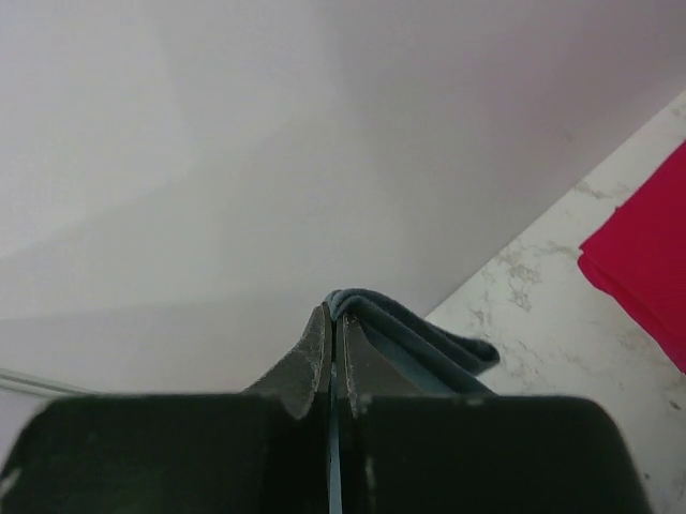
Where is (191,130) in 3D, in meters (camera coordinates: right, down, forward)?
(-0.199, -0.171, 0.556)

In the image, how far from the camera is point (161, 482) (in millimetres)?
30

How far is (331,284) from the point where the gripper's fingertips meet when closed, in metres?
0.616

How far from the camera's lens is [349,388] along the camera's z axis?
8.0 centimetres

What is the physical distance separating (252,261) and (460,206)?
356 millimetres

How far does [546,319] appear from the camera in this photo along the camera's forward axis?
61.3 cm

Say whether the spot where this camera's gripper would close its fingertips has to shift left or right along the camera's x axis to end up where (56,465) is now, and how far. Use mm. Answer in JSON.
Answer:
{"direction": "left", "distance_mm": 19}

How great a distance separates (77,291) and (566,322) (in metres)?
0.788

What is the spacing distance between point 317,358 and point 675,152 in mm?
546

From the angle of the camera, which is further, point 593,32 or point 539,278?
point 539,278

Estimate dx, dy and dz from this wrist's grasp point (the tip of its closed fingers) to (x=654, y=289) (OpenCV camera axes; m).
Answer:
(0.328, 0.012, 0.283)

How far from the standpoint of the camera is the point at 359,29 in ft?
1.615

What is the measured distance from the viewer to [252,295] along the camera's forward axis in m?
0.763

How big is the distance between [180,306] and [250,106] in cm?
40.5

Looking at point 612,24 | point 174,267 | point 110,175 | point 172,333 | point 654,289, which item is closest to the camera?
point 654,289

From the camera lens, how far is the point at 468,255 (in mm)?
745

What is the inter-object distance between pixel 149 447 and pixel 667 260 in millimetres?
532

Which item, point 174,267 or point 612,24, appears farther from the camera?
point 174,267

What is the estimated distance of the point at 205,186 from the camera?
61.2cm

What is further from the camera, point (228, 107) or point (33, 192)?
point (33, 192)

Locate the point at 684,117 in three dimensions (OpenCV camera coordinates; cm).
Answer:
(46.3, -19.0, 55.9)

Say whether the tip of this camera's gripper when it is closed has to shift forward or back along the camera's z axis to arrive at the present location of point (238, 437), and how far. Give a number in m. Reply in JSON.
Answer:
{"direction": "back", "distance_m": 0.117}

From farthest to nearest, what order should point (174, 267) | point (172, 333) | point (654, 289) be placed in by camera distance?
point (172, 333) → point (174, 267) → point (654, 289)

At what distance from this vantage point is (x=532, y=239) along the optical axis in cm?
69.3

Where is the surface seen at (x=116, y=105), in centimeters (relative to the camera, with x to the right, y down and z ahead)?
(-28.6, -19.4, 52.8)

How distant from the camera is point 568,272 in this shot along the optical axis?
611 mm
